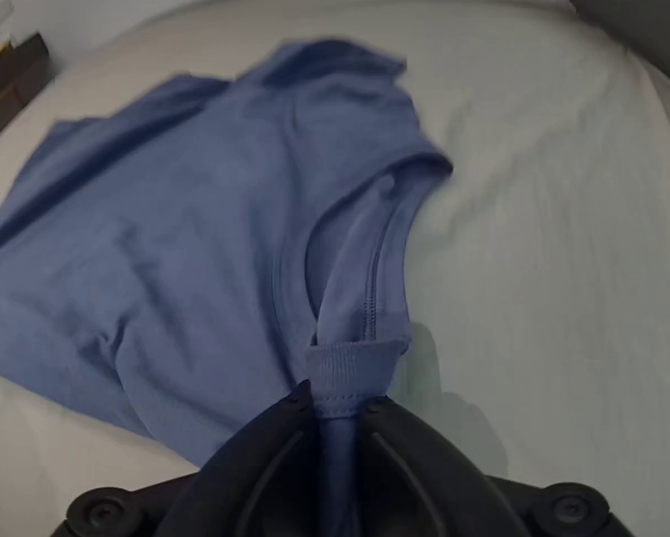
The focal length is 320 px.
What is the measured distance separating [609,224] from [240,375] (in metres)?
0.31

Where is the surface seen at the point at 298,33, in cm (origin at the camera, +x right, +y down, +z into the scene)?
(-6.9, -43.4, 47.9)

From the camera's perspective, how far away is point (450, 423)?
6.15 inches

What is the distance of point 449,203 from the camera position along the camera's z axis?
0.768 feet

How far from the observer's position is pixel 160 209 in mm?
241

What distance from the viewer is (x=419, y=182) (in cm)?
23.7

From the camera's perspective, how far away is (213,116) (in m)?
0.31

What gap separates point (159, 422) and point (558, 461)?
0.753 feet

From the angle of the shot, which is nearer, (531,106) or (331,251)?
(331,251)

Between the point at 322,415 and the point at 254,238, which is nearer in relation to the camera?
the point at 322,415

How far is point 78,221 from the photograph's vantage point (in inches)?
9.76

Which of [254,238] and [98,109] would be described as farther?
[98,109]

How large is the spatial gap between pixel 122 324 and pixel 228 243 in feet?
0.30

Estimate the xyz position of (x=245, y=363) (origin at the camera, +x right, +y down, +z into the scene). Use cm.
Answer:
(-4.9, 5.2, 16.4)

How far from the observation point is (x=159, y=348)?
17.1 centimetres

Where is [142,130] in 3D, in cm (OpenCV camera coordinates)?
(-22.6, -15.8, 30.2)

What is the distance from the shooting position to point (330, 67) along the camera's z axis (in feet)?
1.07

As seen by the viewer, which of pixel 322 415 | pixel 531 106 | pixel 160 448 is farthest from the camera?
pixel 531 106

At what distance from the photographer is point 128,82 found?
48.7cm

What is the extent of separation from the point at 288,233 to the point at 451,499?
0.603 feet

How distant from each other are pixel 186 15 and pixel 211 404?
1.22 meters

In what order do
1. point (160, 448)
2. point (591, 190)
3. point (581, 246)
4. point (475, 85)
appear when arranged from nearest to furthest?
point (160, 448) → point (581, 246) → point (591, 190) → point (475, 85)

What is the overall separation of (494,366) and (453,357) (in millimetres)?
27
